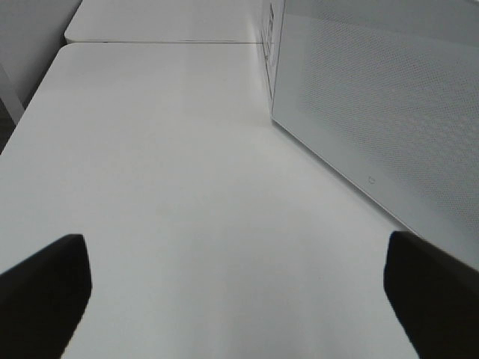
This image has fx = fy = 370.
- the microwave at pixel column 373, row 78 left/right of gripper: Right
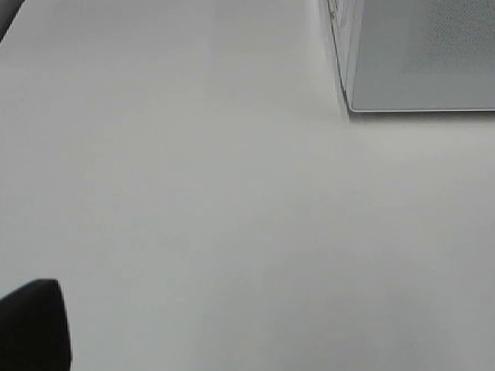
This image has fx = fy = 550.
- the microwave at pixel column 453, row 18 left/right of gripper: Right
